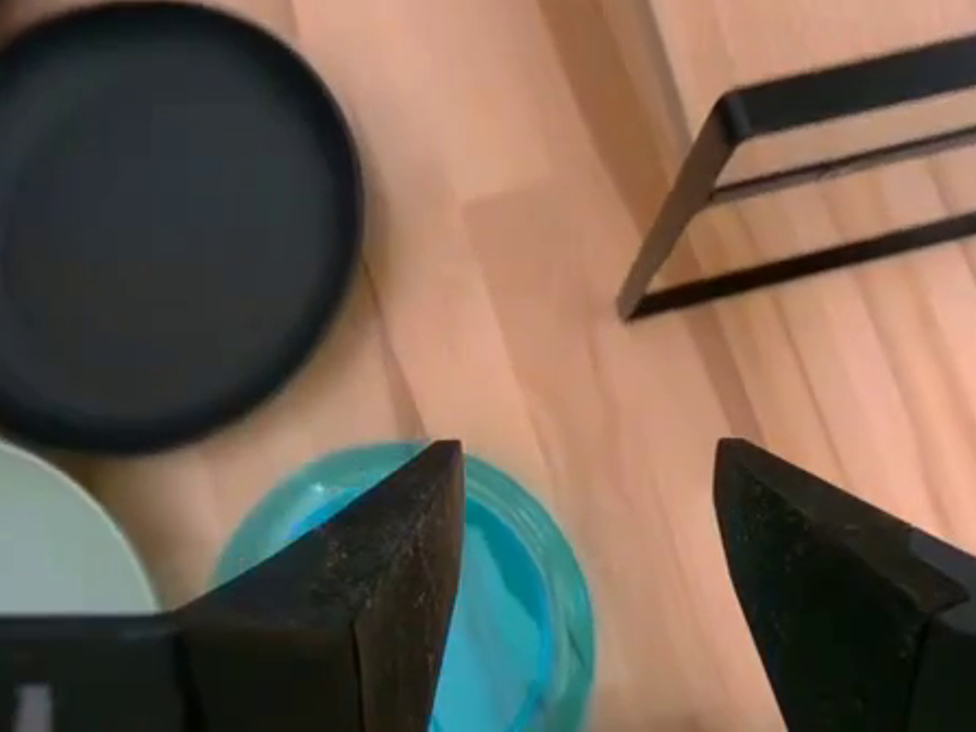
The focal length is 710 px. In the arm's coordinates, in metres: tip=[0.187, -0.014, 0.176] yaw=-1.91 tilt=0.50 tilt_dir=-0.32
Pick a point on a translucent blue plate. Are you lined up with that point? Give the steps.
Translucent blue plate: pixel (519, 652)
Where the gripper would land: (558, 455)
Gap right in the image ~ -0.016 m
Gap up in the image ~ -0.080 m
Image right, in the arm's axes = (cos(yaw), sin(yaw)) = (cos(-1.91), sin(-1.91)) = (-0.333, -0.943)
Image up, in the arm's axes = (-sin(yaw), cos(yaw)) = (0.943, -0.333)
Move = gap right * image right + gap up * image up = -0.016 * (-0.333, -0.943) + (-0.080) * (0.943, -0.333) = (-0.070, 0.042) m
Goal = tip + move = (0.187, -0.014) + (-0.070, 0.042) = (0.117, 0.028) m
Distance to move = sqrt((-0.070)**2 + 0.042**2) = 0.082 m
Lined up (within 0.02 m)? 0.082 >= 0.02, so no
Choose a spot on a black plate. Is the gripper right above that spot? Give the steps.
Black plate: pixel (127, 240)
Where the gripper would land: (558, 455)
Gap right in the image ~ -0.187 m
Gap up in the image ~ 0.090 m
Image right, in the arm's axes = (cos(yaw), sin(yaw)) = (cos(-1.91), sin(-1.91)) = (-0.333, -0.943)
Image up, in the arm's axes = (-sin(yaw), cos(yaw)) = (0.943, -0.333)
Move = gap right * image right + gap up * image up = -0.187 * (-0.333, -0.943) + 0.090 * (0.943, -0.333) = (0.147, 0.146) m
Goal = tip + move = (0.187, -0.014) + (0.147, 0.146) = (0.334, 0.132) m
Distance to move = sqrt(0.147**2 + 0.146**2) = 0.207 m
Lined up (within 0.02 m)? 0.207 >= 0.02, so no
